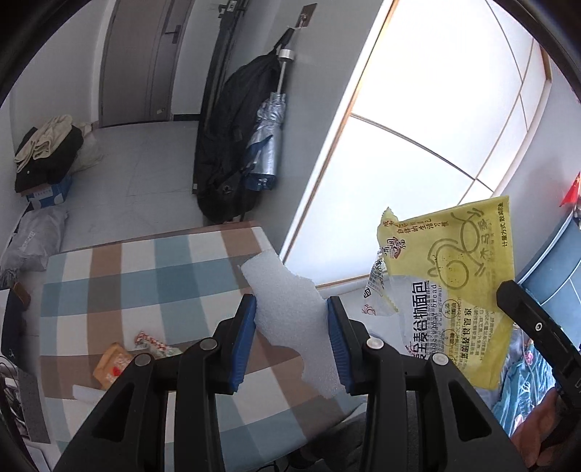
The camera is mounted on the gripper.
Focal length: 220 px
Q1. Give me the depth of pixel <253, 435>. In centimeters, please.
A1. 19.7 cm

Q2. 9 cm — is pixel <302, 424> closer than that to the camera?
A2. No

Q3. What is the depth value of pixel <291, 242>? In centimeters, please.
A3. 51.9 cm

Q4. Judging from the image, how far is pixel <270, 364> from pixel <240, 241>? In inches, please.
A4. 8.8 in

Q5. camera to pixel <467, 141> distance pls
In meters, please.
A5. 0.474 m

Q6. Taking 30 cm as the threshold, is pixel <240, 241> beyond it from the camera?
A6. Yes

